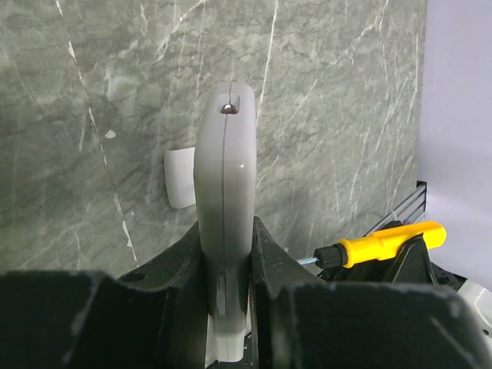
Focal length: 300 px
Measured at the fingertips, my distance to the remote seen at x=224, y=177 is 7.5 centimeters.
